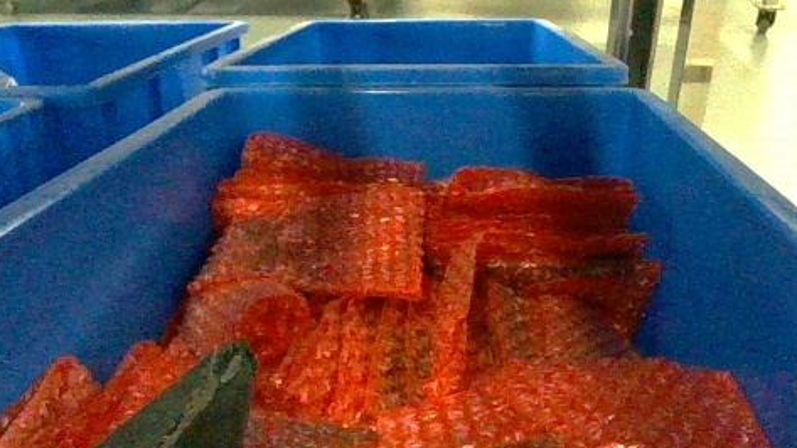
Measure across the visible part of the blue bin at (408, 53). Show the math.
Actual span ≈ 34.7 cm
Edge pixels: (231, 54), (602, 52)
Span in pixels = √((602 - 231)² + (54 - 52)²) = 371 px
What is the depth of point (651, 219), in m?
0.454
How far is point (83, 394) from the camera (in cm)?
26.9
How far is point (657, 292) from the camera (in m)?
0.440
